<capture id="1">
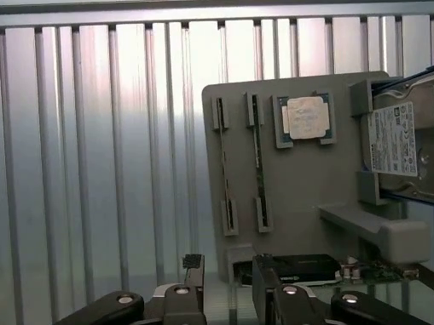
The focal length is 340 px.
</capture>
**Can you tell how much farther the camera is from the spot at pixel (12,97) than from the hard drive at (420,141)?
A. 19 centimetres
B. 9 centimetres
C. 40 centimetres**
B. 9 centimetres

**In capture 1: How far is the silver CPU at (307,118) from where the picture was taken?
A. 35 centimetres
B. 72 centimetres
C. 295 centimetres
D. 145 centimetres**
A. 35 centimetres

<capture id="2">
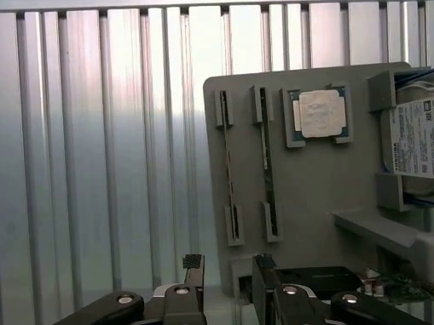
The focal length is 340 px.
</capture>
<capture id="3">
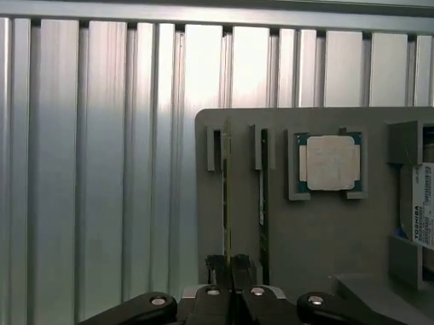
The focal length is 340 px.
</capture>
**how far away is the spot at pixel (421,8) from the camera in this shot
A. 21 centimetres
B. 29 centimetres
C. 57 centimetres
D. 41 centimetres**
B. 29 centimetres

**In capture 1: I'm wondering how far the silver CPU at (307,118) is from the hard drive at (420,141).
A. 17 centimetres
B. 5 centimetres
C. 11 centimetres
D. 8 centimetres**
C. 11 centimetres

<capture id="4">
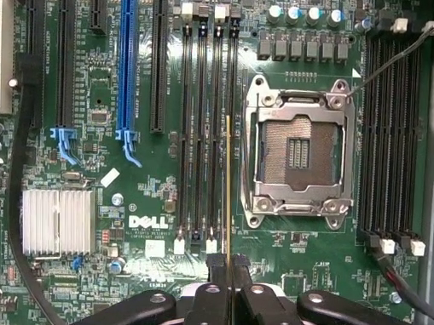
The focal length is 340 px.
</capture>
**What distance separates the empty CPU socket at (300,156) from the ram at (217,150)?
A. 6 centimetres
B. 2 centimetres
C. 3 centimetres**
A. 6 centimetres

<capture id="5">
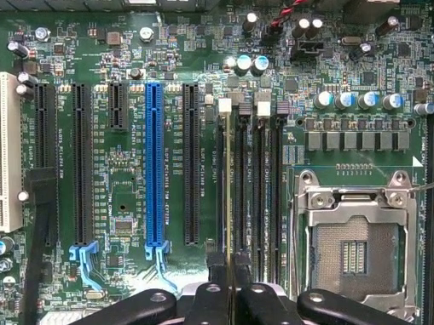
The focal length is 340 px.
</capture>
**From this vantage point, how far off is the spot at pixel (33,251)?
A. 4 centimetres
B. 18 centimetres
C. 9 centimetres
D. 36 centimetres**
B. 18 centimetres

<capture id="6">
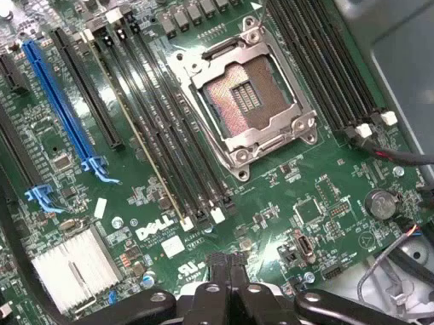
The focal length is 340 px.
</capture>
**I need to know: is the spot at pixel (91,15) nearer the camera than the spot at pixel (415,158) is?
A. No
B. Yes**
A. No

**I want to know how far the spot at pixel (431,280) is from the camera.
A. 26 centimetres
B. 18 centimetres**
A. 26 centimetres

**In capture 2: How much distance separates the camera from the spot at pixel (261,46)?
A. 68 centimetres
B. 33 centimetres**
B. 33 centimetres

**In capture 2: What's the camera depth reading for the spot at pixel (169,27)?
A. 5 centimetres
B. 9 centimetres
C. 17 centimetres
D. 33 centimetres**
D. 33 centimetres

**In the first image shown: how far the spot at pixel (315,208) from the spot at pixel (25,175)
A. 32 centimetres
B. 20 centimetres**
A. 32 centimetres

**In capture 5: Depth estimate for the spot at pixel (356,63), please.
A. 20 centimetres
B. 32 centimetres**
A. 20 centimetres

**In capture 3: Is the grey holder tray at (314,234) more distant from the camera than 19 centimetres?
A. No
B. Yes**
B. Yes

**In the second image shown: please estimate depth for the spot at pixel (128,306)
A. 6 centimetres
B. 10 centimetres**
B. 10 centimetres

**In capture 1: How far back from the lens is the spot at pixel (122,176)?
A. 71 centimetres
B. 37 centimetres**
B. 37 centimetres

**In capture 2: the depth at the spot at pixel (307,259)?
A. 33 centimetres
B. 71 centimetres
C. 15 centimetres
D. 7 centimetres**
A. 33 centimetres

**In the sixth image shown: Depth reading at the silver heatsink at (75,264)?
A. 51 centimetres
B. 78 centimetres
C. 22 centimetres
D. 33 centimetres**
C. 22 centimetres

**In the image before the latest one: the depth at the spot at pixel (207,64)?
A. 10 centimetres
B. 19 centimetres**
B. 19 centimetres

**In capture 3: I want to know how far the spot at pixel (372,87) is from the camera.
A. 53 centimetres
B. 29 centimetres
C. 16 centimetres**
B. 29 centimetres

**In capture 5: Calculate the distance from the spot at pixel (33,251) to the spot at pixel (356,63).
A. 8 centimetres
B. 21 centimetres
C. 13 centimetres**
B. 21 centimetres

